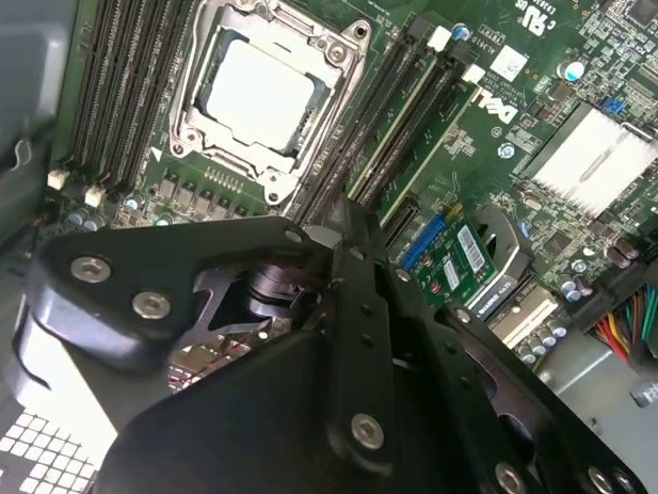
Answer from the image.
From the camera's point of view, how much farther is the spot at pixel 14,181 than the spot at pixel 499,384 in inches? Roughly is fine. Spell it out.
Four inches
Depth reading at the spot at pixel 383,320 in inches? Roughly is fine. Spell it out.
Four inches
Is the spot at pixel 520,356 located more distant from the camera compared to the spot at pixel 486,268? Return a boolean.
True
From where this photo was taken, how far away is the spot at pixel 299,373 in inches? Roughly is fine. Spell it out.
Three inches
